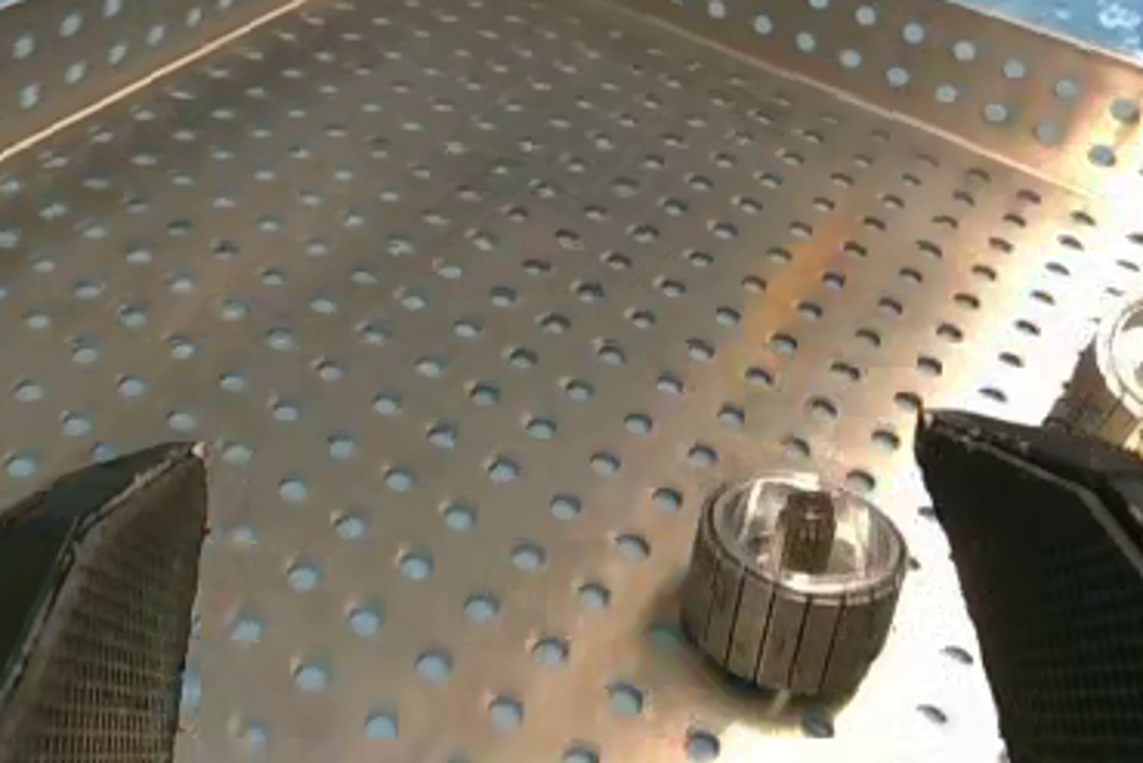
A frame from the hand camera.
Query: Could you tell me the width of the metal roller at (x=795, y=579)? Roughly is fine. Tell me briefly.
Result: I'd estimate 32 millimetres.
Query: what is distance of the metal roller at (x=795, y=579) to the camera
Roughly is fine. Tell me briefly.
Result: About 199 millimetres from the camera.
